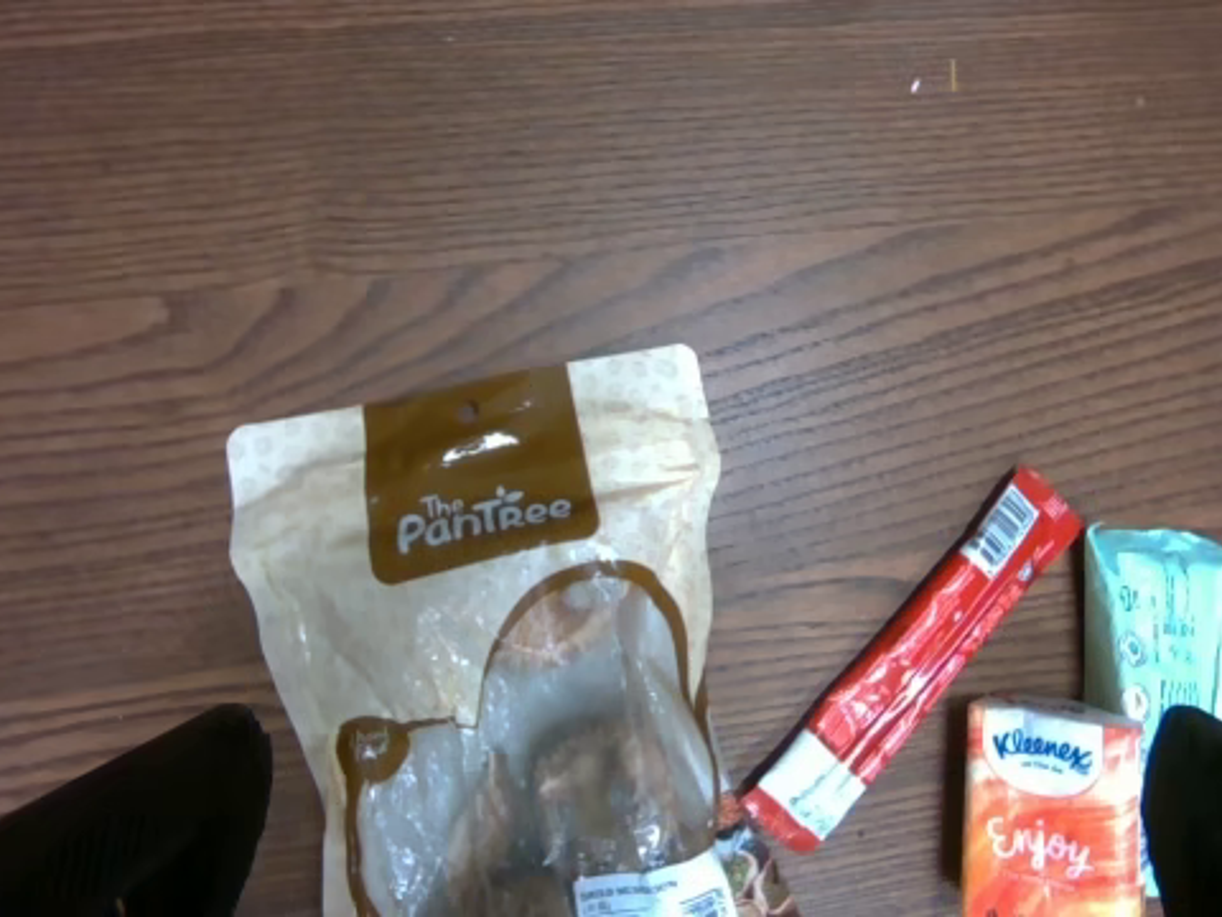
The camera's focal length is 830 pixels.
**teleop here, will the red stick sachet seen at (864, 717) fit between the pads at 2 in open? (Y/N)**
Y

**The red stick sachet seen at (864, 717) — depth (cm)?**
28.6 cm

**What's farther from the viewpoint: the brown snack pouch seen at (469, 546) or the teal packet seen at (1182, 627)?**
the teal packet

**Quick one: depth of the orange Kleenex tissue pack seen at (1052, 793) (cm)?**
26.7 cm

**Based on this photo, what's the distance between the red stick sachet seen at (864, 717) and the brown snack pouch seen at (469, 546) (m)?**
0.146 m

